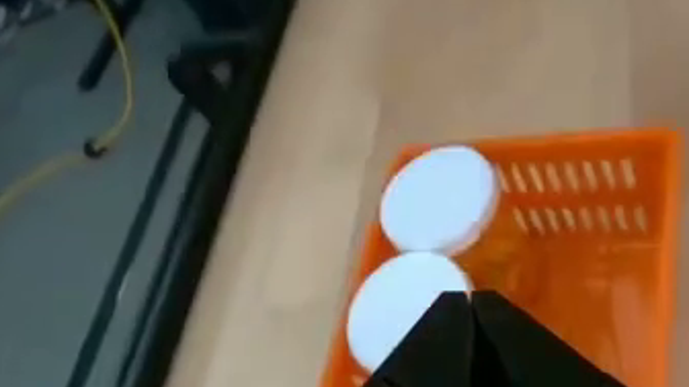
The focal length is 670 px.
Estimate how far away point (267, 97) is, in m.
0.446
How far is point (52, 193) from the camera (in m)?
2.233
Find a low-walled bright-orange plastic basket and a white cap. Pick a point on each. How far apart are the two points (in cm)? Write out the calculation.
Low-walled bright-orange plastic basket: at (593, 181), depth ≈ 24.8 cm
White cap: at (443, 191), depth ≈ 24.2 cm
Difference across the image ≈ 5.7 cm
Depth difference = 24.8 - 24.2 = 0.6 cm
Total distance = √(difference across the image² + depth difference²) = √(5.7² + 0.6²) = 5.7 cm
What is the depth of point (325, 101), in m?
0.413
